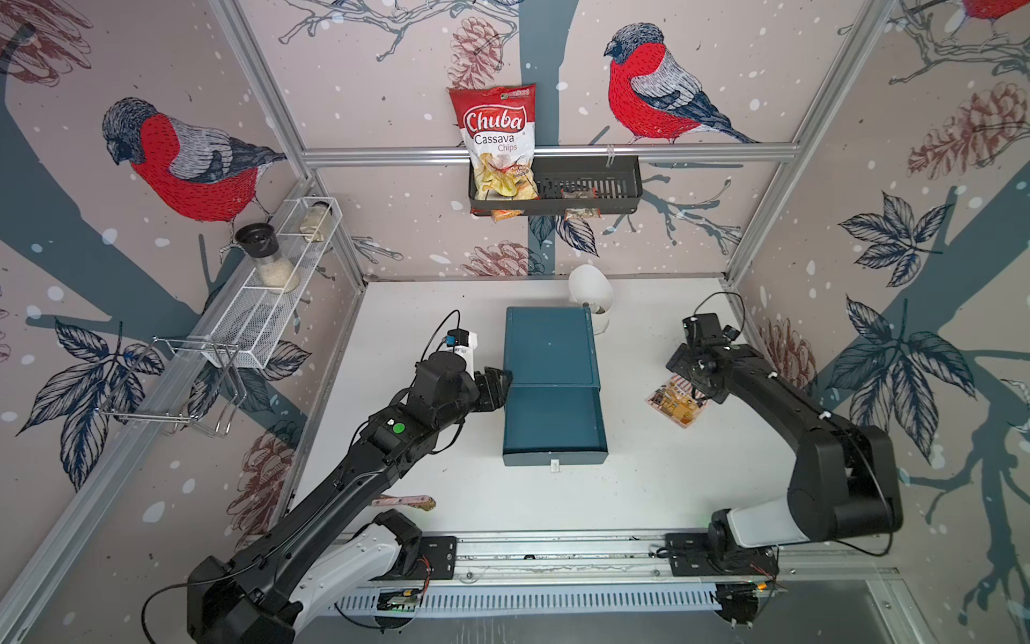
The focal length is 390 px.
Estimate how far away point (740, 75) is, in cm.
84.6
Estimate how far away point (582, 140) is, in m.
0.965
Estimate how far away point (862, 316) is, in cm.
79.2
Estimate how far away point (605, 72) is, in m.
0.845
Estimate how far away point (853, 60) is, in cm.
78.1
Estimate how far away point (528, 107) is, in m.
0.824
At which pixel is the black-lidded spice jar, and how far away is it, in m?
(274, 273), 0.741 m
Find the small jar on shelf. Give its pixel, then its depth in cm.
(314, 227), 84.3 cm
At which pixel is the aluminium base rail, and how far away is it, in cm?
(618, 551), 75.7 cm
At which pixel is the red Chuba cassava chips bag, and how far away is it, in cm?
(498, 124), 82.4 cm
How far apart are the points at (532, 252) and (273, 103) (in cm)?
73.1
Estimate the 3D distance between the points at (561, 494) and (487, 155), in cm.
74.6
